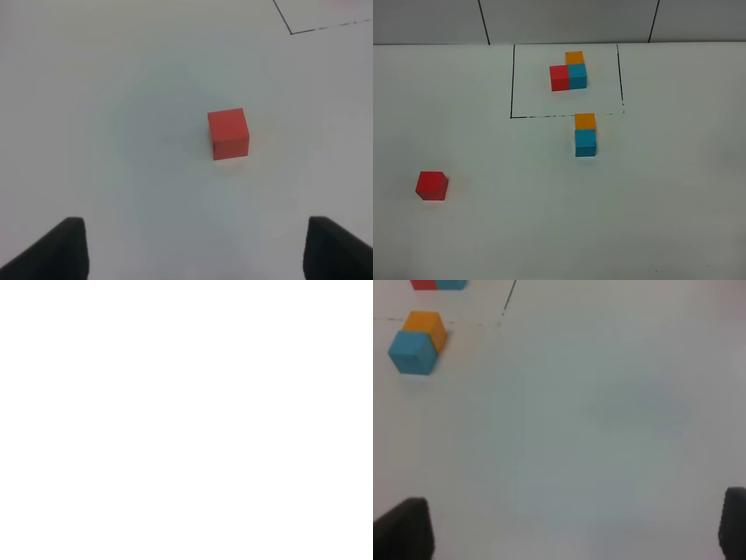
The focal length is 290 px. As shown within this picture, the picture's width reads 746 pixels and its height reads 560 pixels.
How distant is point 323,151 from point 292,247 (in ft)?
0.417

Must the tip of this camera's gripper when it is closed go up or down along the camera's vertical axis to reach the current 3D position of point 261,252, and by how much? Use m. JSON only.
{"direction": "down", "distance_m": 0.096}

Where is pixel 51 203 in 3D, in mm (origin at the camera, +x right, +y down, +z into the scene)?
(-165, 93, 357)

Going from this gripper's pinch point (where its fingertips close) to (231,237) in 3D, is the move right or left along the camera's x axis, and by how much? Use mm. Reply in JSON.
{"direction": "right", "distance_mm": 44}

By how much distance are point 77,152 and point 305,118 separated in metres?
0.313

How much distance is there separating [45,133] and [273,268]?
34.2 cm

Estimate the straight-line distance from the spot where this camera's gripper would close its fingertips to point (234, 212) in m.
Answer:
0.243

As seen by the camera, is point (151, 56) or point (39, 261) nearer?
point (39, 261)

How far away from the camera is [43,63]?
0.497 meters

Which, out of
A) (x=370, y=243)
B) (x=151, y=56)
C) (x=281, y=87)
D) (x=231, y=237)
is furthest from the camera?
(x=151, y=56)

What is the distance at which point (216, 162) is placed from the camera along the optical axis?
368mm

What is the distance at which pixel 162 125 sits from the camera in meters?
0.406

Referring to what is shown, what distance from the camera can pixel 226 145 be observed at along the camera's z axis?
0.347 m

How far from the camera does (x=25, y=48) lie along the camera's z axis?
523 millimetres

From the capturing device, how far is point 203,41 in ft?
1.616

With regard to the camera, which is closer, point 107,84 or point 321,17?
point 107,84

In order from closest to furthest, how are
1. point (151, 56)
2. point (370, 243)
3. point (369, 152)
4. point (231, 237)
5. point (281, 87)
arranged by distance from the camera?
point (370, 243) < point (231, 237) < point (369, 152) < point (281, 87) < point (151, 56)

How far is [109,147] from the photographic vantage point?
393mm

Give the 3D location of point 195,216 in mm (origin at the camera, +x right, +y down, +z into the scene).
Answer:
(12, 103, 332)

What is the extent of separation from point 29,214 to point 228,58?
356mm

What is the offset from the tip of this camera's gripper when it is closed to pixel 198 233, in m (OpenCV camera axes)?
(0.008, 0.082, 0.220)

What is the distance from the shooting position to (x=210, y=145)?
1.252 ft

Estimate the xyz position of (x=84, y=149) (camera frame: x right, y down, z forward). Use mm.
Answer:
(-138, 31, 395)

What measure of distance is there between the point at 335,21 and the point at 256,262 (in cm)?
41.4

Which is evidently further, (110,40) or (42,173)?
(110,40)

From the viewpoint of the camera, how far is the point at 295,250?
304mm

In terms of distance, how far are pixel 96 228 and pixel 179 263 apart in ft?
0.345
